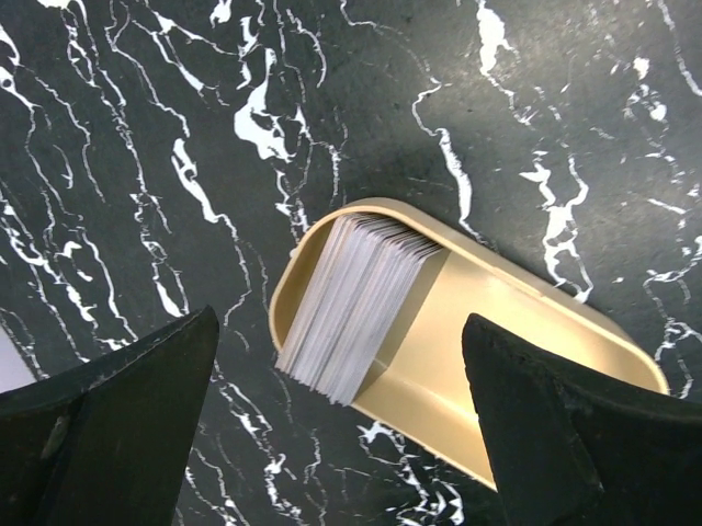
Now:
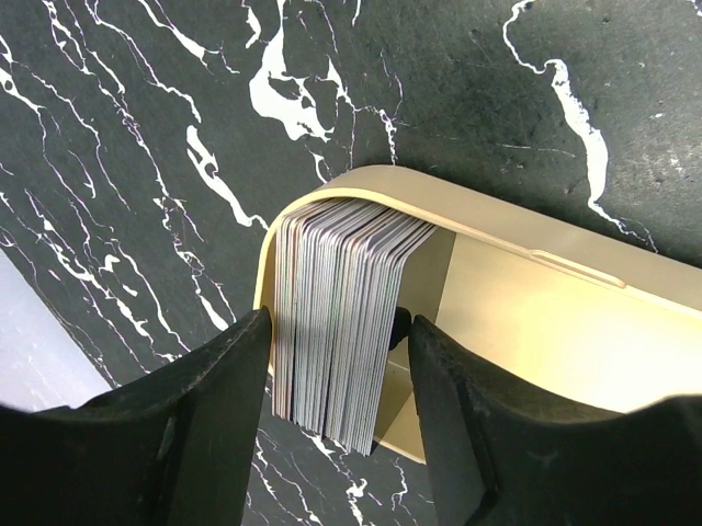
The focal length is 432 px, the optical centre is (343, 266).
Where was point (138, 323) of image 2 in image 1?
[85, 309]
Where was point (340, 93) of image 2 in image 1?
[303, 130]
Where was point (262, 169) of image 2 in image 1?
[234, 178]
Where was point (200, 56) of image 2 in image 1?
[198, 89]
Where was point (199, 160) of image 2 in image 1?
[180, 166]
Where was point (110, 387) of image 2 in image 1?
[33, 378]
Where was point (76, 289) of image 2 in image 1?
[22, 274]
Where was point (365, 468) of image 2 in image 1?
[285, 442]
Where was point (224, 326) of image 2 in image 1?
[174, 310]
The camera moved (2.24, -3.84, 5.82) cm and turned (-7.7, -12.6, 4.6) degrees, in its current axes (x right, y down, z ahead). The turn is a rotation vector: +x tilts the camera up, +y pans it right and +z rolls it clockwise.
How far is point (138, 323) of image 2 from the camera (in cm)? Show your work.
Match in image 1: (85, 309)
Lens distortion: small
Corrected for the turn = (85, 309) rotated by (7.7, 12.6, -4.6) degrees = (203, 264)
Disparity in x = 203 − 138 = 65 px
Pixels from centre = 203 − 343 = -140 px
Depth = (focal length × move right − pixels from centre × move ahead) ÷ disparity = (432 × 2.24 − (-140) × 5.82) ÷ 65 = (967.68 − (-814.8)) ÷ 65 = 1782.48 ÷ 65 = 27.4 cm
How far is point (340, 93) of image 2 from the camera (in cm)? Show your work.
Match in image 1: (303, 130)
Lens distortion: small
Corrected for the turn = (303, 130) rotated by (7.7, 12.6, -4.6) degrees = (385, 63)
Disparity in x = 385 − 340 = 45 px
Pixels from centre = 385 − 343 = 42 px
Depth = (focal length × move right − pixels from centre × move ahead) ÷ disparity = (432 × 2.24 − 42 × 5.82) ÷ 45 = (967.68 − 244.44) ÷ 45 = 723.24 ÷ 45 = 16.1 cm
